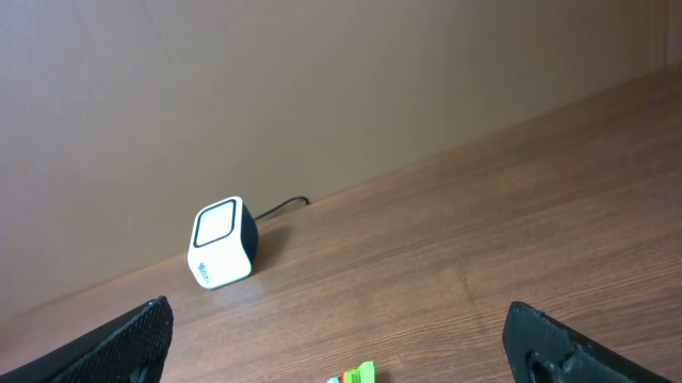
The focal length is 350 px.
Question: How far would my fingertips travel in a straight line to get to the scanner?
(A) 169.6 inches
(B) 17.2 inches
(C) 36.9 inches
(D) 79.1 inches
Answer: B

